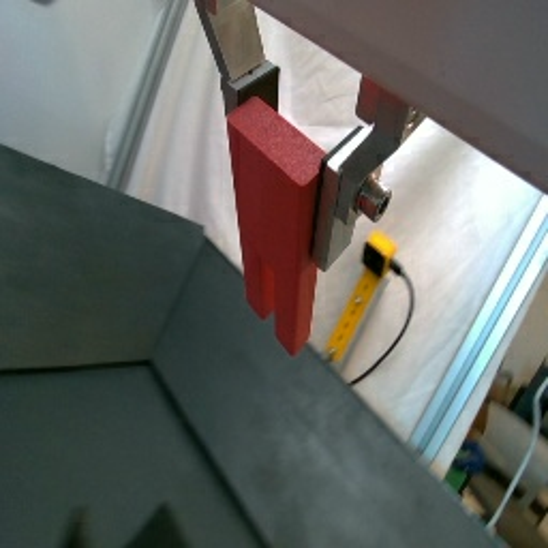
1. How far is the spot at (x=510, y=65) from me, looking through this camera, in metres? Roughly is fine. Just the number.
0.06
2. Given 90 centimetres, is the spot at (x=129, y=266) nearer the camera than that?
yes
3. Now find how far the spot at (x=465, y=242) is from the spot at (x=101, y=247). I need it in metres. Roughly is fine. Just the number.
0.56
